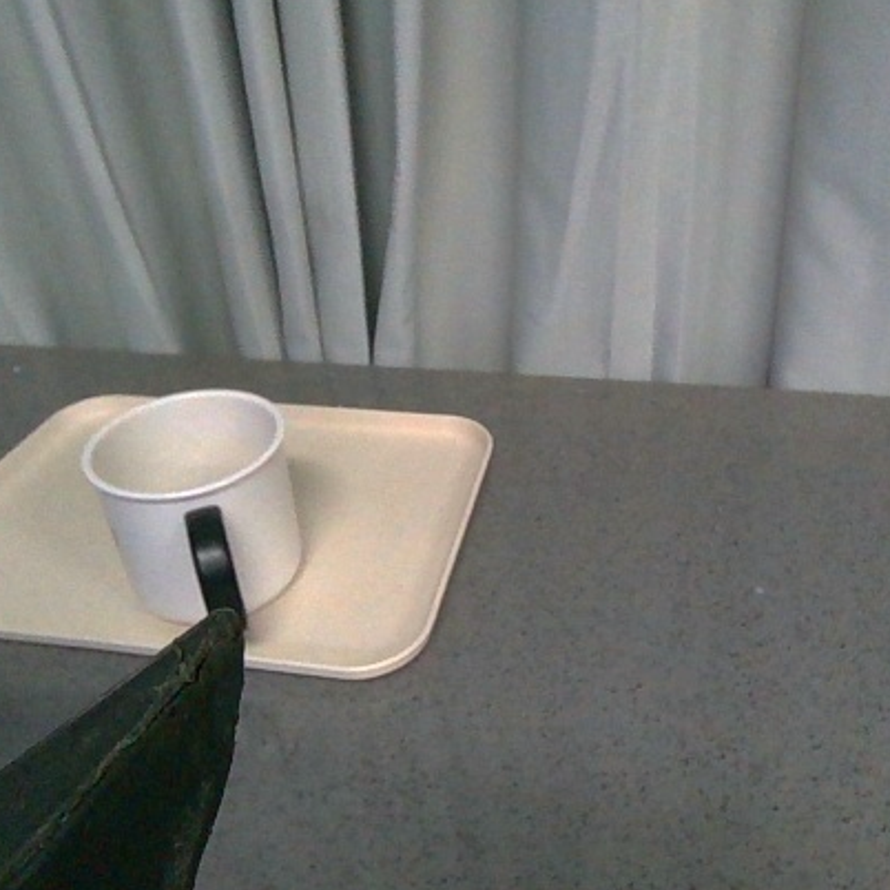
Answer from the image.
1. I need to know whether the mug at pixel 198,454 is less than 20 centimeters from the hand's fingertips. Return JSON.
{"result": false}
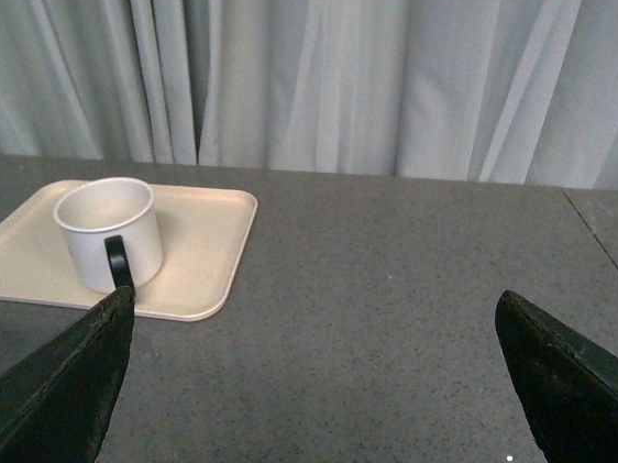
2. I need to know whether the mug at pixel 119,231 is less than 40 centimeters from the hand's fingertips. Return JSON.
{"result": true}
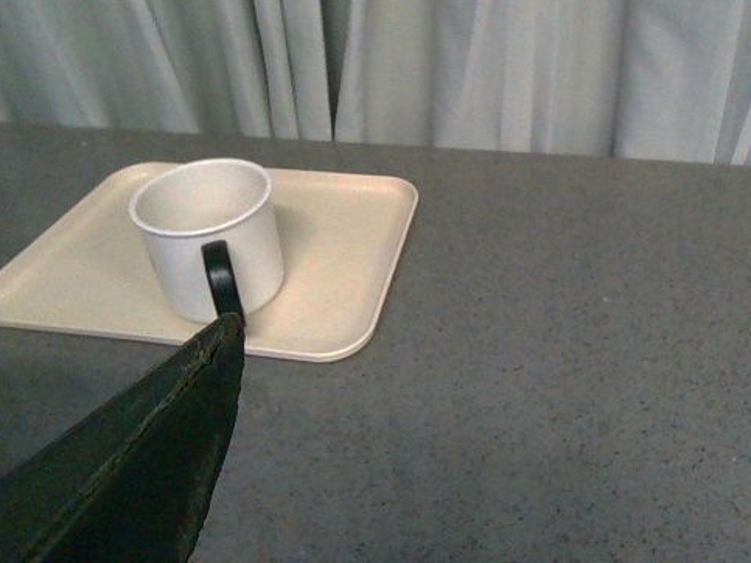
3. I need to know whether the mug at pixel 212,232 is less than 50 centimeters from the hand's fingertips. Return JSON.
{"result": true}
